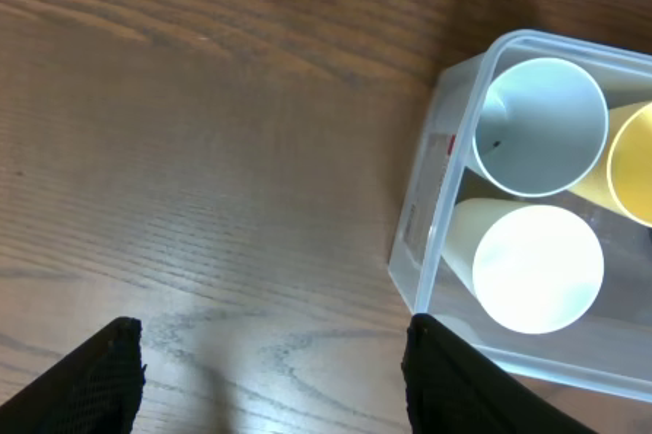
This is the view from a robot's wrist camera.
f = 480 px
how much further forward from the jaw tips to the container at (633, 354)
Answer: roughly 20.2 centimetres
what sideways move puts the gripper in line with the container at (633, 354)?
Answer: 29.6 centimetres right
